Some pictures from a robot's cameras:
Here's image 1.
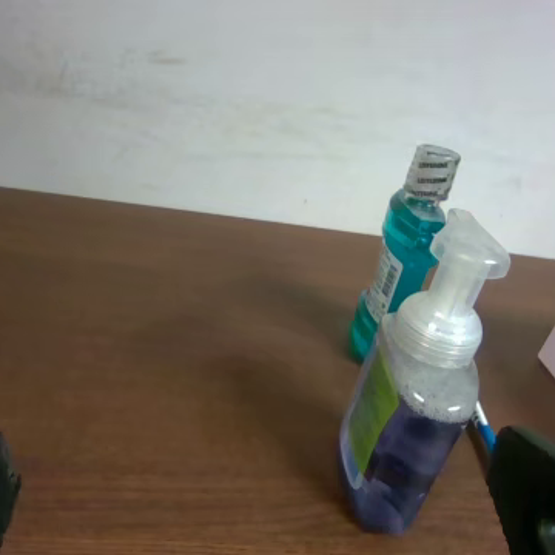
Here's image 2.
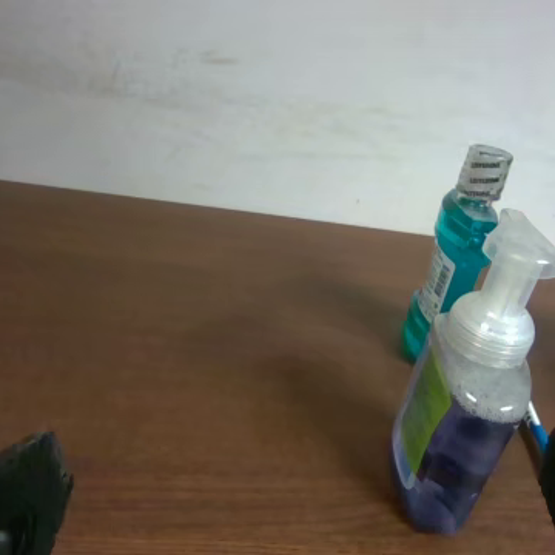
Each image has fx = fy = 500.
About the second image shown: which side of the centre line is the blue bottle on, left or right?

right

